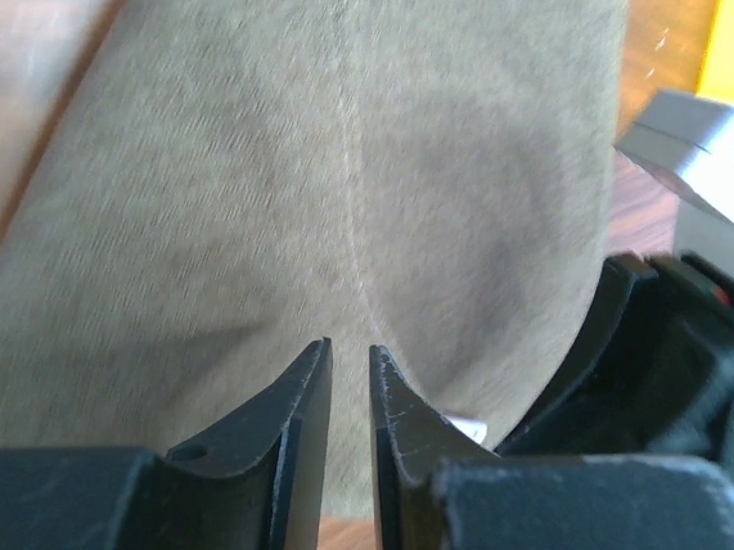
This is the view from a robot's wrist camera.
deeper object, point (536, 36) vs point (118, 180) ... Point (536, 36).
cloth position in the image ... (345, 150)
